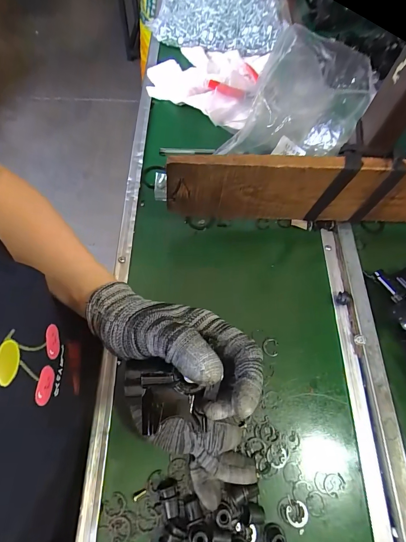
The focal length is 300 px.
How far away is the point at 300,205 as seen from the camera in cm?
33.1

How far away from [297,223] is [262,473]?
0.279 metres

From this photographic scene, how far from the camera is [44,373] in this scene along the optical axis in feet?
0.687

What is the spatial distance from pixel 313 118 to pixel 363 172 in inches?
4.50

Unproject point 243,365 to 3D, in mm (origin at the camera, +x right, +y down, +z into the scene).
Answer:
(29, 67, 215)

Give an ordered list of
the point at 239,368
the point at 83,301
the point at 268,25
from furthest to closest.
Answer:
the point at 268,25 > the point at 83,301 > the point at 239,368

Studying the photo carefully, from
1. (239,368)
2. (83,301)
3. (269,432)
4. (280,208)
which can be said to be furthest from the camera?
(280,208)

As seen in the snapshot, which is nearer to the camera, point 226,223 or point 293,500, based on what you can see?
point 293,500

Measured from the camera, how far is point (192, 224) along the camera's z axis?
391 millimetres

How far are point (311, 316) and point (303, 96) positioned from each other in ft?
1.416

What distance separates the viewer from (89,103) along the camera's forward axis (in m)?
1.479

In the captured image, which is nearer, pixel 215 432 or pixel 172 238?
pixel 215 432

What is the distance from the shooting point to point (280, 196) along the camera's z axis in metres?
0.319

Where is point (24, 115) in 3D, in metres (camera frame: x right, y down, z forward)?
(-0.792, -0.688, 1.340)

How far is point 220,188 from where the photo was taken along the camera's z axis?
0.309 metres

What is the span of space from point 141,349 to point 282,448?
192 millimetres

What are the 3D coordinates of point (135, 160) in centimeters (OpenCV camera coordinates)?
(-9.5, -15.6, 42.5)

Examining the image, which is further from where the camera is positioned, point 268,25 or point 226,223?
point 268,25

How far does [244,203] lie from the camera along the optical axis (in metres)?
0.332

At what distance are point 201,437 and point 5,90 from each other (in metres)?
1.601

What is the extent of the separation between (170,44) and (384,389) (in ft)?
1.867

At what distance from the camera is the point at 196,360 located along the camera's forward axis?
0.181m

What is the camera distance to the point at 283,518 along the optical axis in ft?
0.894
